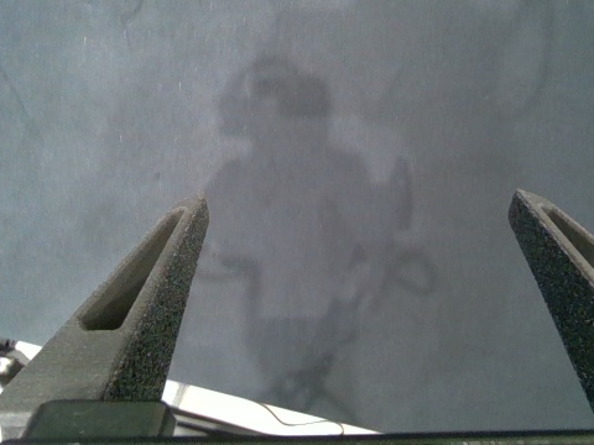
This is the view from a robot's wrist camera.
How far are the spot at pixel x=546, y=157 and the spot at pixel x=140, y=22 from each other? Report lengths in millimetres. Just the number. 248
Depth reading at the spot at pixel x=140, y=22? Report lengths in millimetres. Just the number. 212
Tell me the distance between the camera and the spot at pixel x=302, y=157. Report lengths in millimetres. Just the number. 238
Let me know the depth of the spot at pixel x=494, y=287. Report lengths in millimetres. Just the number. 273
For my depth test, please say which of the spot at pixel x=281, y=387 and the spot at pixel x=546, y=157 is the farther object. spot at pixel x=281, y=387
Could you estimate how far the spot at pixel x=163, y=382 is from the camera? Report lengths in millimetres. Just the number. 93
How far is the spot at pixel x=21, y=247 from where the picture was taken? Report lengths in millimetres. Just the number. 251
